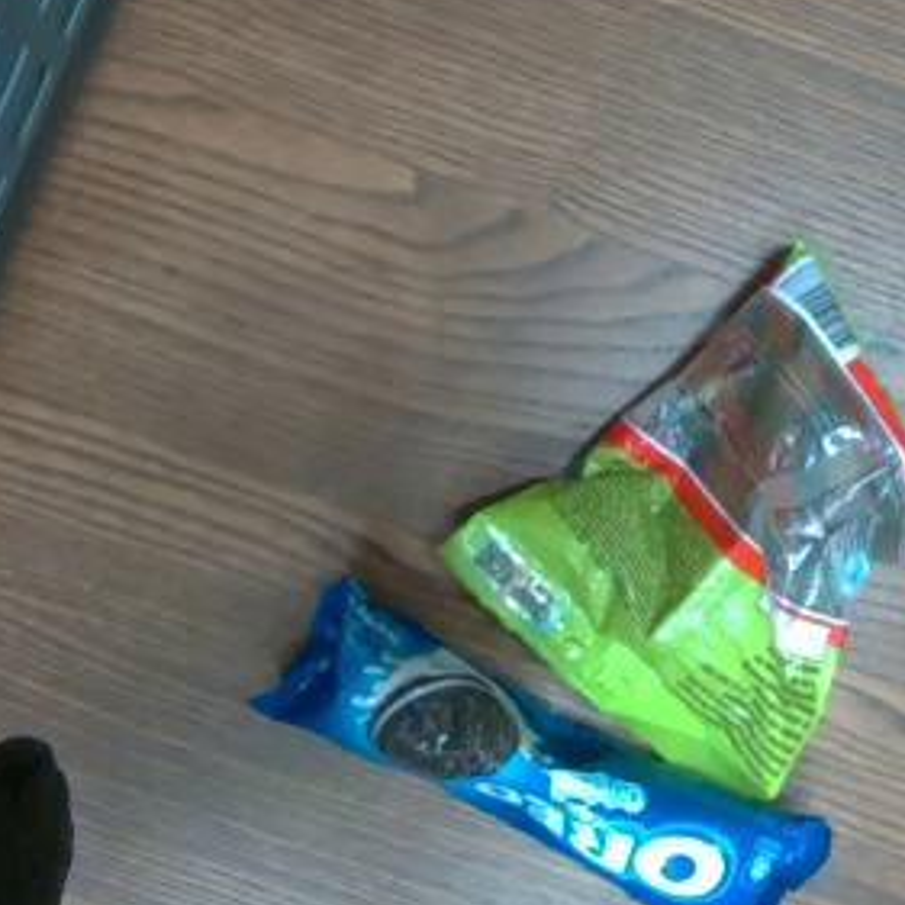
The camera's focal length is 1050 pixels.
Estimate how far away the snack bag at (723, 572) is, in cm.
35.2
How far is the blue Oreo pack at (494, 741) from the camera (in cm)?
34.9
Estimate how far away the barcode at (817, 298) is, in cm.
35.7
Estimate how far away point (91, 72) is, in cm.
36.9
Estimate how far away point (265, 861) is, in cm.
37.3
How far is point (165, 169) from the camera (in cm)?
37.1
